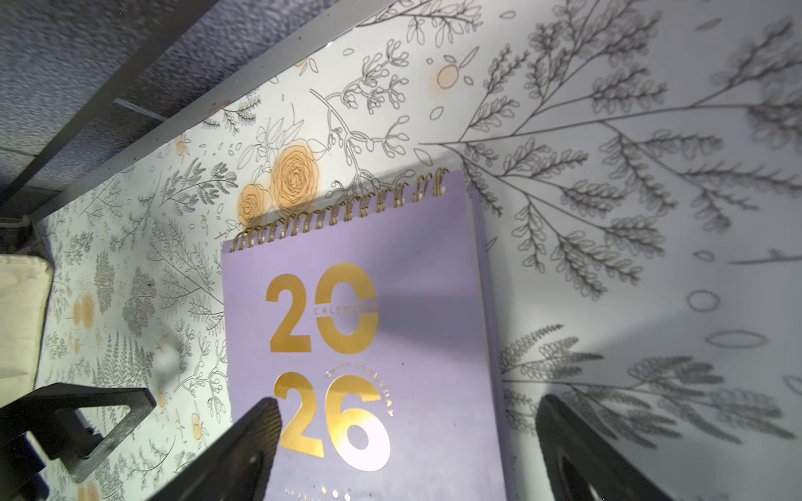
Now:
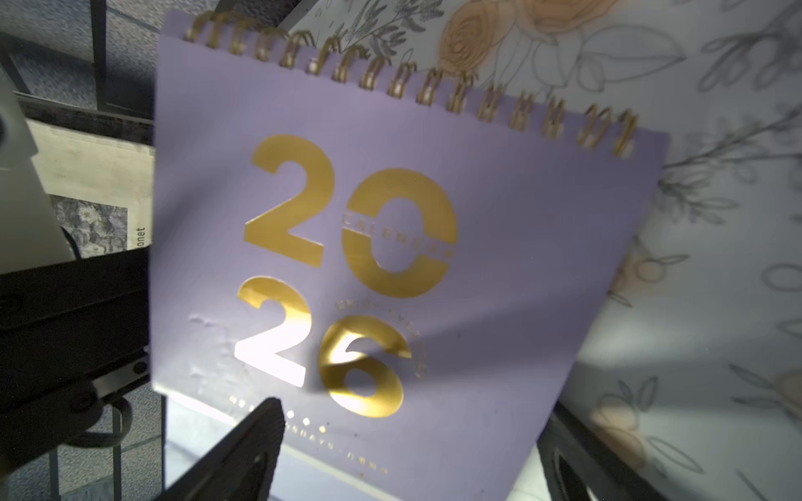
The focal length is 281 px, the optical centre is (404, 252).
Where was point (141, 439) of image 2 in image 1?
out of view
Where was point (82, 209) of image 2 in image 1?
out of view
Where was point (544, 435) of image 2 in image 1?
on the gripper
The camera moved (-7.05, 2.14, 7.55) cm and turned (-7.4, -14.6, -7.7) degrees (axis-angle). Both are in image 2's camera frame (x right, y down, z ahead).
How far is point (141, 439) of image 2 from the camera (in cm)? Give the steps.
In image 1: out of view, so can't triangulate
Estimated depth ≈ 69.0 cm
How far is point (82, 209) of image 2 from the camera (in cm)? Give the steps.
In image 1: out of view, so can't triangulate
Estimated depth ≈ 39.6 cm
